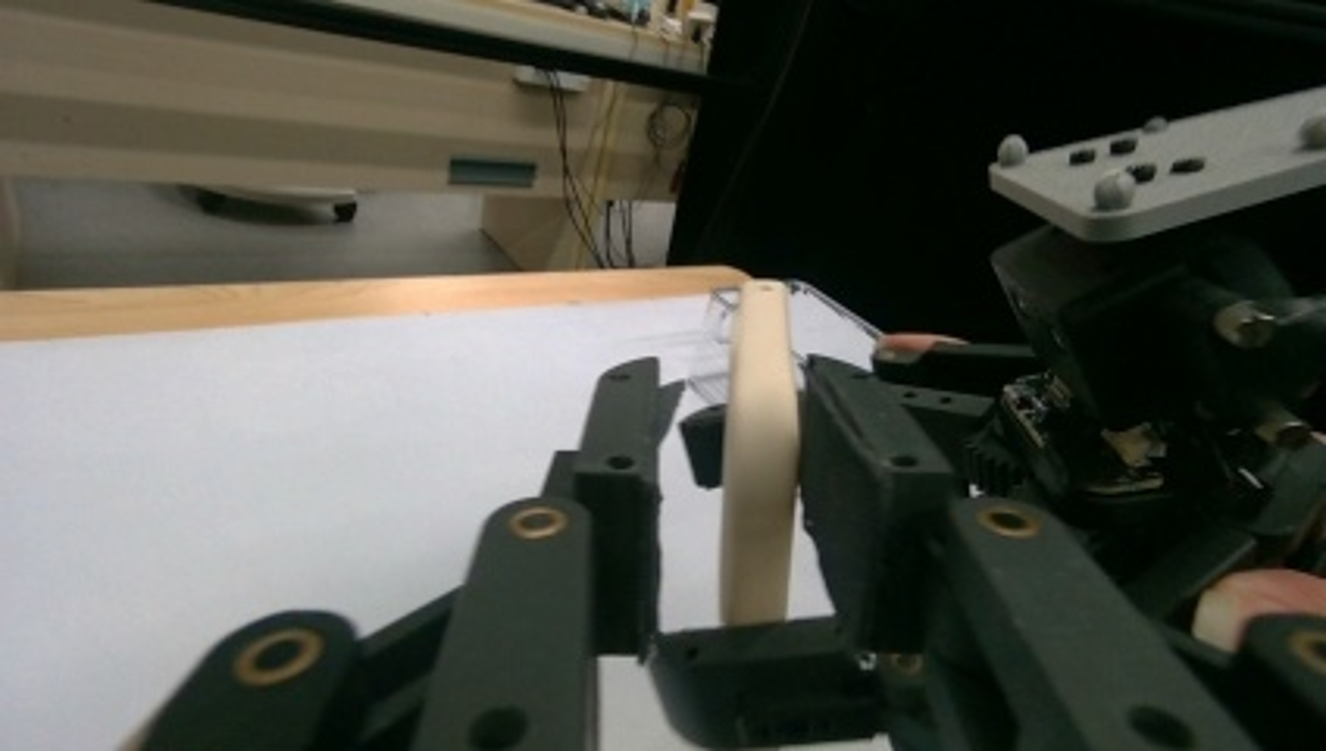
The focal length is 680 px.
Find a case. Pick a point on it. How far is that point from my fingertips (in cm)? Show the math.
Where the fingertips would meet: pixel (722, 420), depth ≈ 11.4 cm
Case: pixel (758, 455), depth ≈ 10.7 cm
Ahead = object depth - fingertip depth = 10.7 - 11.4 = -0.7 cm
Right of the fingertips ≈ 0.5 cm
Down from the fingertips ≈ 0.5 cm
Total distance = sqrt(ahead^2 + right^2 + down^2) = sqrt((-0.7)^2 + 0.5^2 + 0.5^2) = 1.0 cm
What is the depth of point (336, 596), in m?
0.274
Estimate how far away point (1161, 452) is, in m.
0.131
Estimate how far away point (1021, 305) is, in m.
0.151
